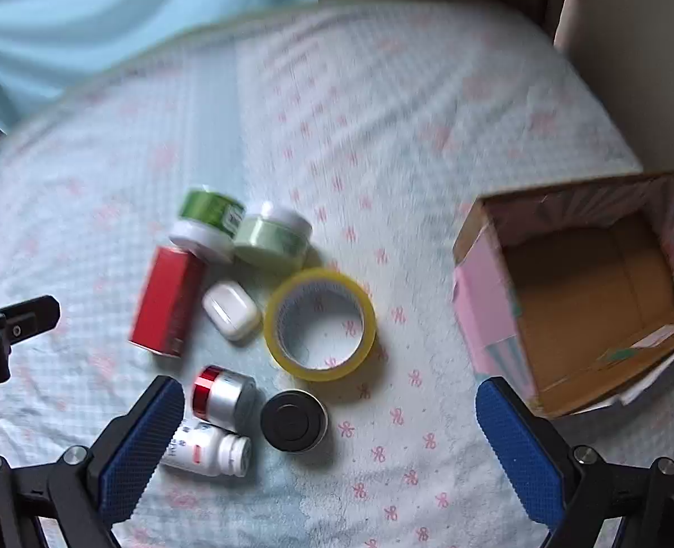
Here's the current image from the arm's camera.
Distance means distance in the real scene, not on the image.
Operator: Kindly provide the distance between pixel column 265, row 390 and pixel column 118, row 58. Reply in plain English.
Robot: distance from pixel column 265, row 390 to pixel column 118, row 58 is roughly 96 cm
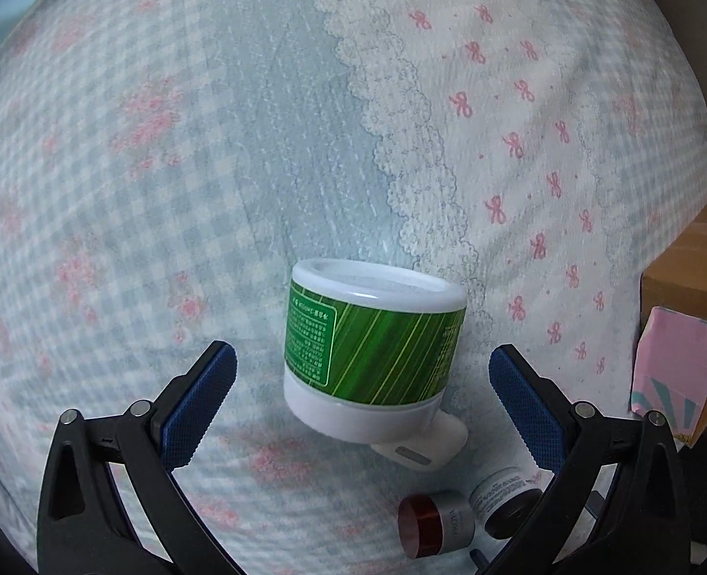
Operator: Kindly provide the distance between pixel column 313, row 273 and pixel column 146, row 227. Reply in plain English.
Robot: distance from pixel column 313, row 273 to pixel column 146, row 227 is roughly 11 cm
